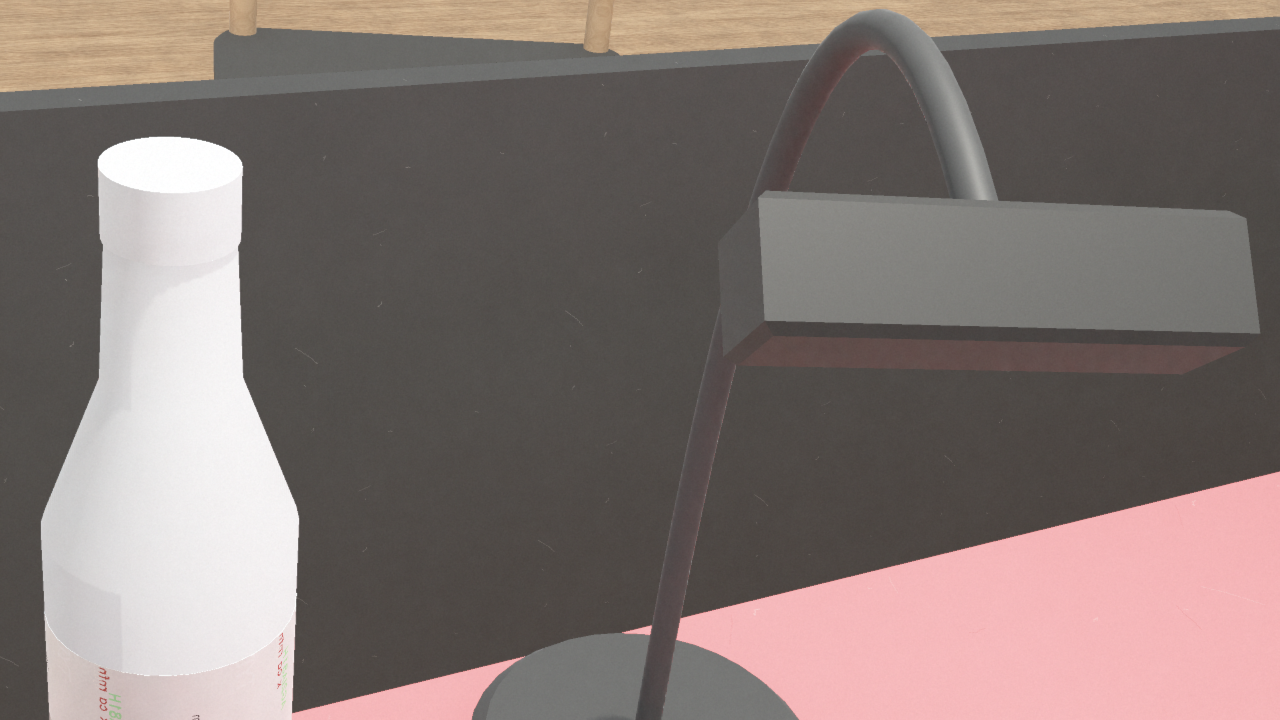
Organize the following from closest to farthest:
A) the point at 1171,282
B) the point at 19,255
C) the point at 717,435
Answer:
1. the point at 1171,282
2. the point at 717,435
3. the point at 19,255

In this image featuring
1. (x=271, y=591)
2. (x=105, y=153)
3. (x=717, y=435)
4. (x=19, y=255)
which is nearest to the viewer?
(x=105, y=153)

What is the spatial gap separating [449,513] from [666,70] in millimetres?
247

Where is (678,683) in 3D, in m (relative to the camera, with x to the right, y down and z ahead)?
(0.013, 0.108, 0.571)

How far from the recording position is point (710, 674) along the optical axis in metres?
0.577

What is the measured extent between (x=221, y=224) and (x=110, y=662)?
0.109 m

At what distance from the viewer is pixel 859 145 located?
0.876 metres

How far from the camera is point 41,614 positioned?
0.771 metres

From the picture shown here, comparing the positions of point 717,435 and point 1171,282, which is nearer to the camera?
point 1171,282

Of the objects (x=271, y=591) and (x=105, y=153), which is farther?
(x=271, y=591)

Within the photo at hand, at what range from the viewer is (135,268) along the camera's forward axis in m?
0.365

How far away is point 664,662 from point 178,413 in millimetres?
201

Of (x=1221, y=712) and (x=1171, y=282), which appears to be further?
(x=1221, y=712)

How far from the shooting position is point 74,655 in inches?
15.80

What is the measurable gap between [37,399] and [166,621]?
36.1cm

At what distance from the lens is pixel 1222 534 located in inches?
28.82

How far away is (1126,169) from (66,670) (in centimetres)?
73.8

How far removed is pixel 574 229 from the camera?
813 mm

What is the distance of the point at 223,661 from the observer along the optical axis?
40.3 centimetres

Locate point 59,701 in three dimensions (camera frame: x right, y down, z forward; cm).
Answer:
(-14.0, 8.3, 41.4)

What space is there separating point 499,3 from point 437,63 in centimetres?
174.6

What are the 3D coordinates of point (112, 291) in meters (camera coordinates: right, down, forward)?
(-0.114, -0.015, 0.371)

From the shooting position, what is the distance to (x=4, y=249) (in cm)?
68.0
